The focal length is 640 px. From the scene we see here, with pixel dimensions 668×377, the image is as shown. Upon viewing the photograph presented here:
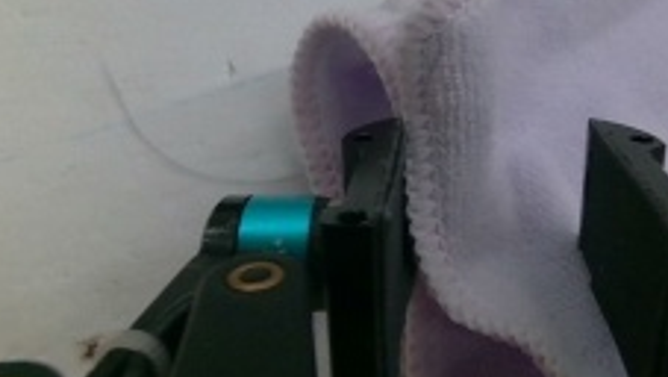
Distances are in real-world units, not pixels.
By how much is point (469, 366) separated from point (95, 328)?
0.062 meters

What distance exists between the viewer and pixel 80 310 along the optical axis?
0.379 ft

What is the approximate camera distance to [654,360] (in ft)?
0.238

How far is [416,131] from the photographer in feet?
0.310

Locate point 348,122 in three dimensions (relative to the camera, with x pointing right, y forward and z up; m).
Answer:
(0.003, 0.111, 0.011)

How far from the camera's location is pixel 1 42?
0.136m

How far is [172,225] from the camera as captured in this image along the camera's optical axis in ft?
0.401

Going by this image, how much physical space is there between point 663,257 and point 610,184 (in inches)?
0.73

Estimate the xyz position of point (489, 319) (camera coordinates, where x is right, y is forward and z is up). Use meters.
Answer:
(0.021, 0.084, -0.017)

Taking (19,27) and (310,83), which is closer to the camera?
(310,83)

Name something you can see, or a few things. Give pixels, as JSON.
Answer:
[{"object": "cloth", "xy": [504, 86]}]

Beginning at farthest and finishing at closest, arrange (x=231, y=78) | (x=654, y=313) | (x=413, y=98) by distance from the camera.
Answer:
(x=231, y=78)
(x=413, y=98)
(x=654, y=313)

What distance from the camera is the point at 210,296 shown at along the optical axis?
0.069 meters

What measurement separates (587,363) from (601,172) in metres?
0.027

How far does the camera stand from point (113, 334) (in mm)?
114

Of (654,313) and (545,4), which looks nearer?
(654,313)

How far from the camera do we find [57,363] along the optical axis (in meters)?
0.112

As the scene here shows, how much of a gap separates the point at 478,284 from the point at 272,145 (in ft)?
0.172
